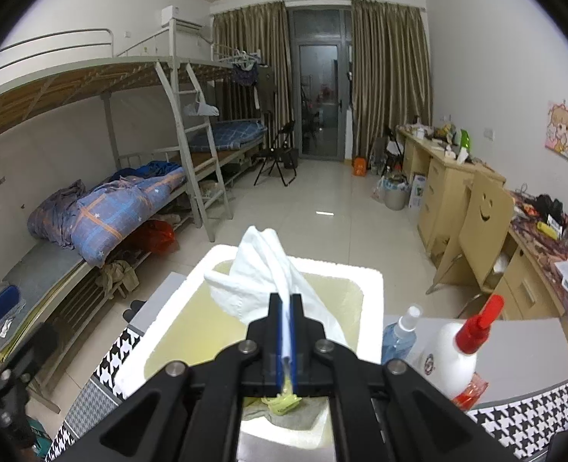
What's the distance from my viewpoint to the white tissue @ column 261, row 270?
0.15 meters.

How much is the distance from pixel column 99, row 173 to the white tissue @ column 261, row 270?
roughly 2.46 meters

Report the depth value at pixel column 183, row 114.
Somewhere near 1.75 meters.

From the camera's point of view, which is nearer: pixel column 322, row 224 or pixel column 221, row 54?
Pixel column 322, row 224, by the look of it.

